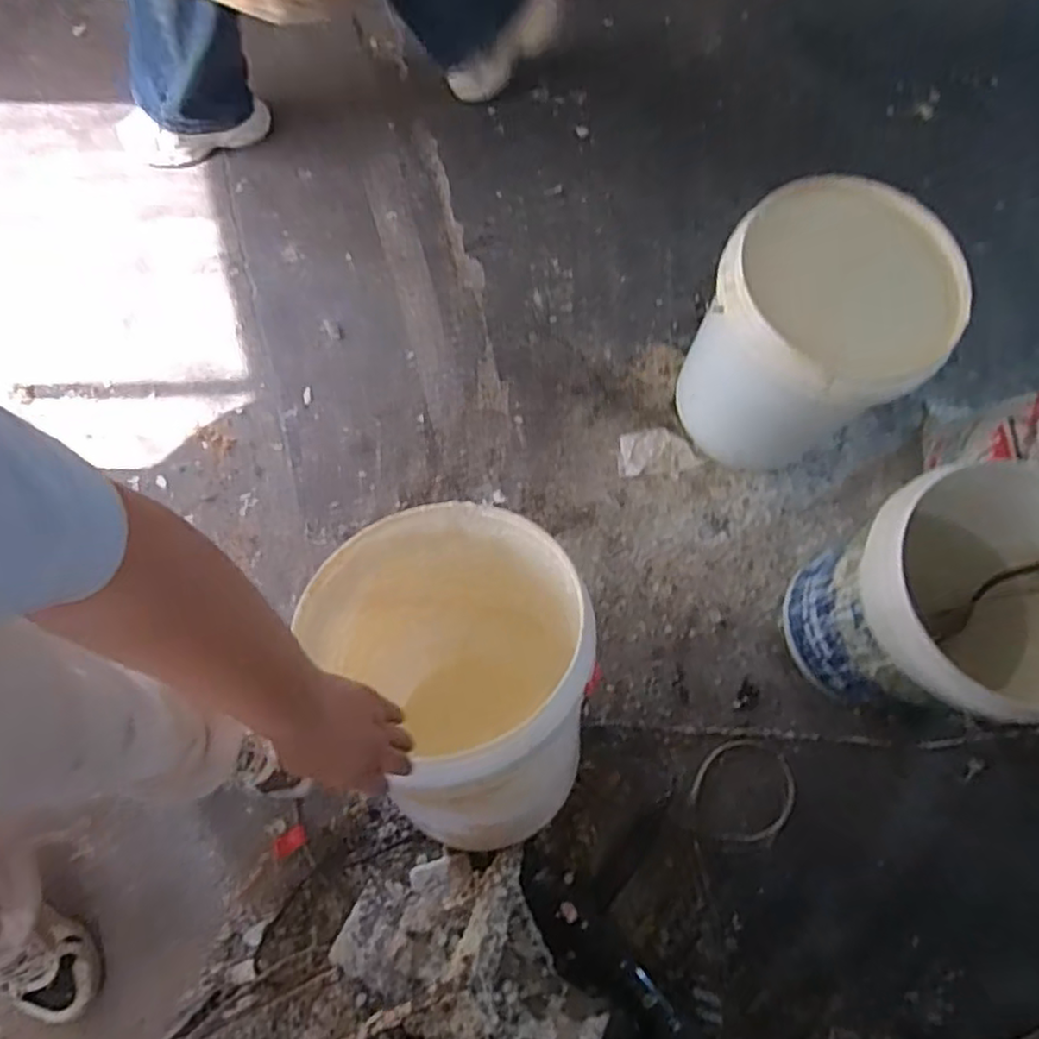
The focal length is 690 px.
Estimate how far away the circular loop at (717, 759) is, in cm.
101.8
